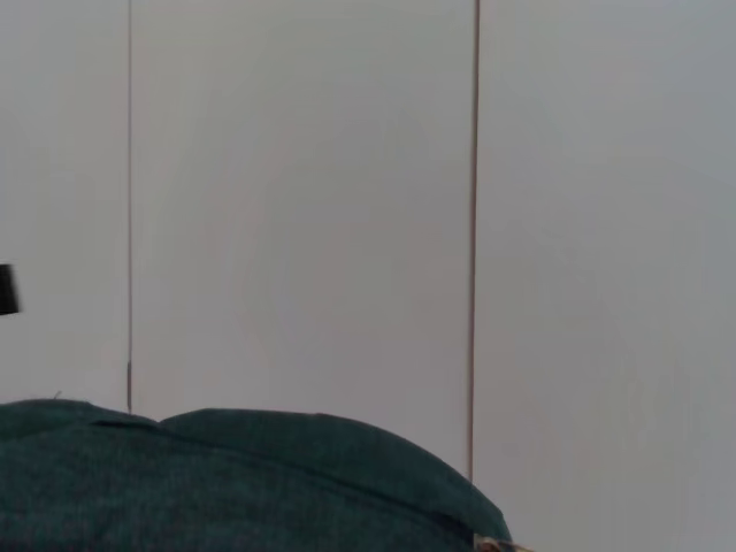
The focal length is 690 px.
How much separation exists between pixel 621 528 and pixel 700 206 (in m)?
0.203

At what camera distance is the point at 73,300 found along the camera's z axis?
2.457 ft

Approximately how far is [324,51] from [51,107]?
0.387 meters

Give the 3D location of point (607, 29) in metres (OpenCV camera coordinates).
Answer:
(0.143, -0.154, 0.433)

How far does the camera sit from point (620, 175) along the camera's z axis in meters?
0.433

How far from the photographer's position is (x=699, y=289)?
0.411m

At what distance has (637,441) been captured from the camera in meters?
0.431

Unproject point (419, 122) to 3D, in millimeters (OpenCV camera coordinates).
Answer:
(31, -114, 505)

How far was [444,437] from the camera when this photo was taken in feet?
1.647

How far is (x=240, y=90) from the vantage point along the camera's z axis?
600 millimetres

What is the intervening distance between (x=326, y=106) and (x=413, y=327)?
18.8 cm

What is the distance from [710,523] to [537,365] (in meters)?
0.134

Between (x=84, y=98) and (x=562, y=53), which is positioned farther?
(x=84, y=98)

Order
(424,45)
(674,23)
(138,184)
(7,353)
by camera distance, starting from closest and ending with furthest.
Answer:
1. (674,23)
2. (424,45)
3. (138,184)
4. (7,353)

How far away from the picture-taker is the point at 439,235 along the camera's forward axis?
49.9cm

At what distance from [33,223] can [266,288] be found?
0.367 metres

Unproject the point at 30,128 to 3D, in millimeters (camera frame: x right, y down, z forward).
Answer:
(-392, -171, 798)

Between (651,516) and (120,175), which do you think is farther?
(120,175)

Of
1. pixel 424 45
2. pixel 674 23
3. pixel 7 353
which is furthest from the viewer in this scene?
pixel 7 353

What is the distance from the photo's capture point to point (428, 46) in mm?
498

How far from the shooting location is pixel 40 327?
0.788 meters

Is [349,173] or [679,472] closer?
[679,472]

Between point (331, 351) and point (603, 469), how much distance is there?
21.9 centimetres
